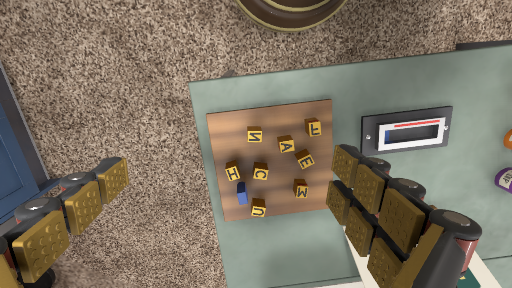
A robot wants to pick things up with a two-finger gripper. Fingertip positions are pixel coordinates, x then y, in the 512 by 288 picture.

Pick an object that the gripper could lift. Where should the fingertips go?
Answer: [[298, 127], [324, 123]]

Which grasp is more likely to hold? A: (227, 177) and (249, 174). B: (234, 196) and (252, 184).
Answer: B

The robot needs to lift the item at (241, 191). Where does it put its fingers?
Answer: [[231, 192], [253, 186]]

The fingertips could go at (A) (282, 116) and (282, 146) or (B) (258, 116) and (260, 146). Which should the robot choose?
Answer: B

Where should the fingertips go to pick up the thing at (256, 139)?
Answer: [[240, 132], [267, 132]]

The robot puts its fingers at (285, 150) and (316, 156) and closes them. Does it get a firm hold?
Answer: No

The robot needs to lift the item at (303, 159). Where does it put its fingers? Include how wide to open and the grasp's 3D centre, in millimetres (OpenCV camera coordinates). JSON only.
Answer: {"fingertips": [[291, 162], [315, 150]], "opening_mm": 43, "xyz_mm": [79, 21, 416]}

